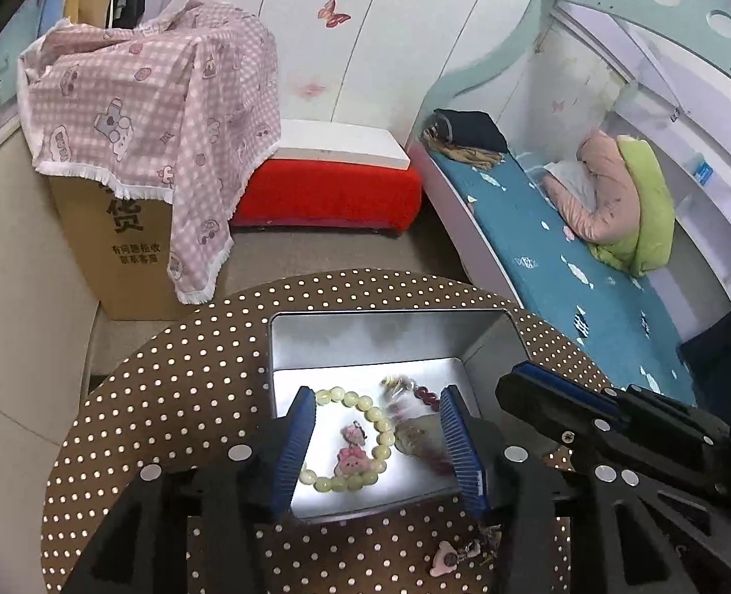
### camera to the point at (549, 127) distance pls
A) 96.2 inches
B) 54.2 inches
B)

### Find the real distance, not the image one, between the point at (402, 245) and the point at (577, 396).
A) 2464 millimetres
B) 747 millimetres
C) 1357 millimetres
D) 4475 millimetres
C)

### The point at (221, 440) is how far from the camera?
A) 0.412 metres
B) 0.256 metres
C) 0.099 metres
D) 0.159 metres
D)

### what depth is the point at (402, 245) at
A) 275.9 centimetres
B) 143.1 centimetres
B)

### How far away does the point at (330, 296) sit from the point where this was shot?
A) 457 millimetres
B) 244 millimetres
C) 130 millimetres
B)

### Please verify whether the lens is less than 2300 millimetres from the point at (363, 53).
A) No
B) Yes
B)

